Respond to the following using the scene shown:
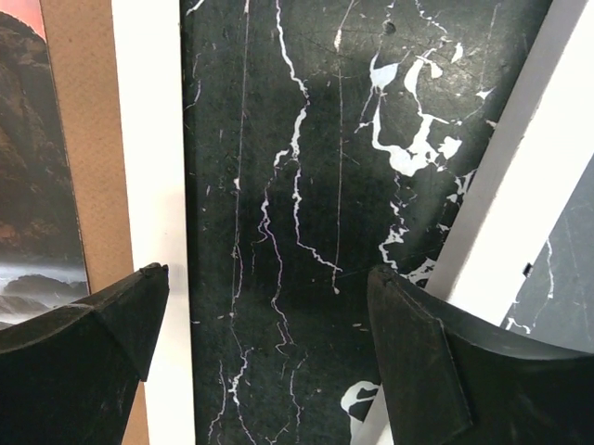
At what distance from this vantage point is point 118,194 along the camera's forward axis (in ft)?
0.536

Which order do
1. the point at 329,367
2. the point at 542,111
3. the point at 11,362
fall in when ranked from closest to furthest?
the point at 11,362
the point at 542,111
the point at 329,367

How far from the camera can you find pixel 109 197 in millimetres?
164

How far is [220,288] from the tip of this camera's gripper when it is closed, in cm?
3.3

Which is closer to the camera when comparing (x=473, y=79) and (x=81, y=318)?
(x=81, y=318)

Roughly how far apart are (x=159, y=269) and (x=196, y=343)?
0.060 meters

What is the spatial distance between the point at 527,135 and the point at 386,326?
0.072 metres

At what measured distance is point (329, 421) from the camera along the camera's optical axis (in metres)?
0.186

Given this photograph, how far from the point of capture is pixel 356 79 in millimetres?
140

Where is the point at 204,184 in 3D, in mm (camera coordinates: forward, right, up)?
(160, -37, 15)

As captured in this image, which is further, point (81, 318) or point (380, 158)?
point (380, 158)

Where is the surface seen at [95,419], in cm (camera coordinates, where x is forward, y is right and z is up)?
(9.0, -4.6, -4.5)

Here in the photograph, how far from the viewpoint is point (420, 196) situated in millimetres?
149

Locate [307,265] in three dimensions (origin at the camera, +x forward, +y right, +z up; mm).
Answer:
(164, 4, -18)

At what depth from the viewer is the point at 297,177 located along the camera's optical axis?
15.3 cm

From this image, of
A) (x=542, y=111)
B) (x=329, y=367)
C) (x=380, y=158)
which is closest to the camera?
(x=542, y=111)

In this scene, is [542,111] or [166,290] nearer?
[542,111]

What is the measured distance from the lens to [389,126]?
14.3 cm

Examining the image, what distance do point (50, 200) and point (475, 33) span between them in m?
0.175

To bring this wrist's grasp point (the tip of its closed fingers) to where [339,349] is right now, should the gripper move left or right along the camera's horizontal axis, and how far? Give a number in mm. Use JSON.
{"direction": "right", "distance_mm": 30}

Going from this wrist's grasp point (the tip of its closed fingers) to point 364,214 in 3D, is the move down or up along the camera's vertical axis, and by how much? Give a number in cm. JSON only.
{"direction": "up", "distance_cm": 2.2}

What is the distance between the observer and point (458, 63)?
0.134 m

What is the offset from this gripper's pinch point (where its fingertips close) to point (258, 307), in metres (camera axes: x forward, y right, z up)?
(0.024, -0.005, -0.017)

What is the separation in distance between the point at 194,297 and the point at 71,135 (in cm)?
8.3

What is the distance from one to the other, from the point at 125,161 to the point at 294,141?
68 mm

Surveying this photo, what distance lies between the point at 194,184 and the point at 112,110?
4.2 centimetres

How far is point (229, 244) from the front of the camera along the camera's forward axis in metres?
0.166
